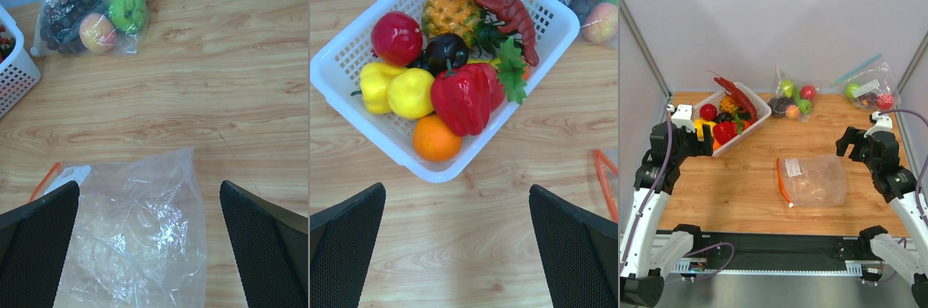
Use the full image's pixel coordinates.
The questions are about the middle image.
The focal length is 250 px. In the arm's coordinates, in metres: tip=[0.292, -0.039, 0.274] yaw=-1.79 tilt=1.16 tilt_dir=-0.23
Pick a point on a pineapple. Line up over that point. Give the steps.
Pineapple: at (448, 15)
Going straight down, the gripper lands at: (455, 217)
Error right in the picture ≈ -0.013 m
Error up in the picture ≈ 0.294 m
Picture right, in the arm's axes = (cos(yaw), sin(yaw)) = (cos(-1.79), sin(-1.79)) = (-0.217, -0.976)
Picture up, in the arm's axes = (-sin(yaw), cos(yaw)) = (0.976, -0.217)
Move = error right · picture right + error up · picture up = -0.013 · (-0.217, -0.976) + 0.294 · (0.976, -0.217) = (0.290, -0.051) m
Target = tip + move = (0.292, -0.039) + (0.290, -0.051) = (0.582, -0.090) m
Length of the move = √(0.290² + (-0.051)²) = 0.294 m
Lined up before the move (within 0.02 m)? 0.294 ≥ 0.02, so no
